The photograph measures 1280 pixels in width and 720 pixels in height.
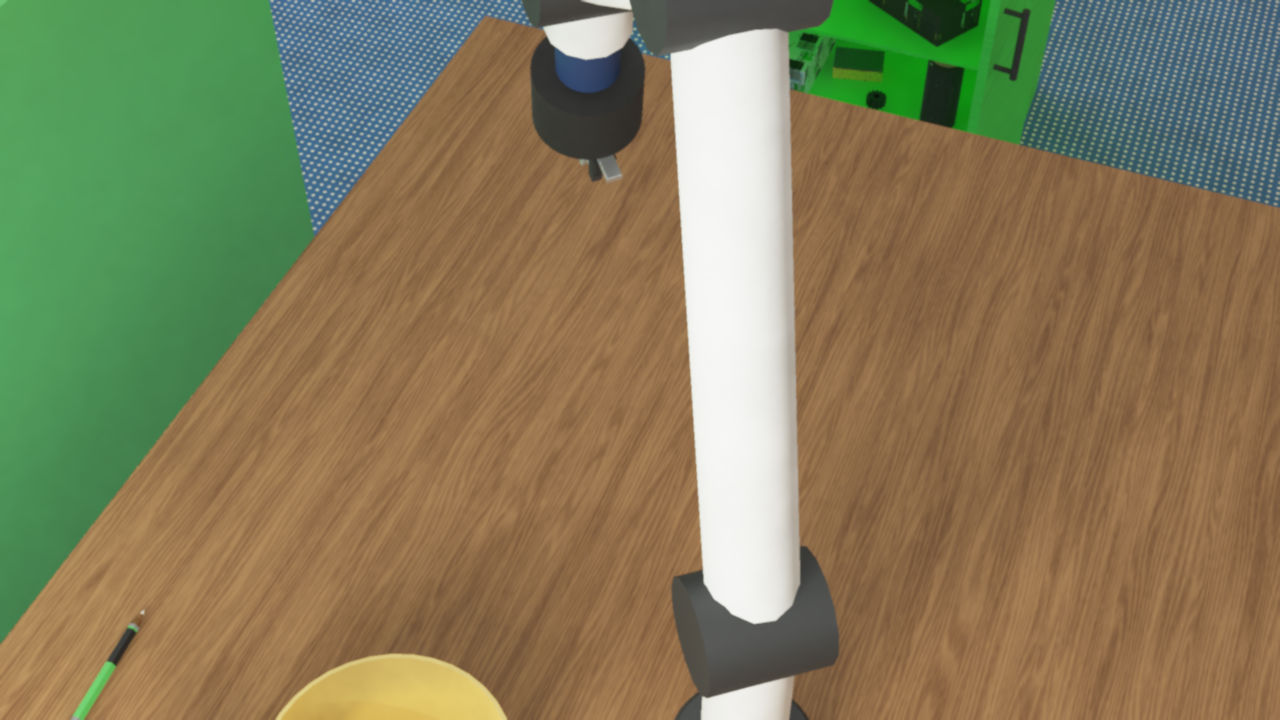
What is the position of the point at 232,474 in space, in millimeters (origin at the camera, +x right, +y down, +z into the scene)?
(-340, 96, 1409)

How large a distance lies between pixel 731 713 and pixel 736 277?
350mm

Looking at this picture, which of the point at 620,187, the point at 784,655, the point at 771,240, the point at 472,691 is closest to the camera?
the point at 771,240

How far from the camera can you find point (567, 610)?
1317 mm

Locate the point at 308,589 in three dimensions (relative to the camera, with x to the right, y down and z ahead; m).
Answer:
(-0.261, 0.181, 1.330)

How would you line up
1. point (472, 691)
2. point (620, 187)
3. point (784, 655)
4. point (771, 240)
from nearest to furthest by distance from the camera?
point (771, 240), point (784, 655), point (472, 691), point (620, 187)

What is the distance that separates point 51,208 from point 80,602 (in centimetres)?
52.3

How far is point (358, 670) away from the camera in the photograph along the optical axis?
1.18m

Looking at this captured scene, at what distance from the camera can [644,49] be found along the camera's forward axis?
9.948 feet

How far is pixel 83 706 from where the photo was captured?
1248 millimetres

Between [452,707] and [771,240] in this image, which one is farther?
[452,707]

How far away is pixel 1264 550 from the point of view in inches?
53.39

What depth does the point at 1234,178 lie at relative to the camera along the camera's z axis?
279.4 centimetres

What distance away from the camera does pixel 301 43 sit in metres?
3.04

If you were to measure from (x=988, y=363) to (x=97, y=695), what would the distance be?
2.595ft

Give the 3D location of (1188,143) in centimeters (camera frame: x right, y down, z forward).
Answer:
(92.8, -36.6, 285.5)

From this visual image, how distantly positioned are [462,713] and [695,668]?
0.21 metres

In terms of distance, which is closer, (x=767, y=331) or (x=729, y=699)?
(x=767, y=331)

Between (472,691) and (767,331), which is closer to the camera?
(767,331)

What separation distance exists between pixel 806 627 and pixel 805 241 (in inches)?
24.26

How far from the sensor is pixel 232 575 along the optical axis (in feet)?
4.39

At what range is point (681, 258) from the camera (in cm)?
158.6

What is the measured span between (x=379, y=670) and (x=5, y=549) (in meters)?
0.76
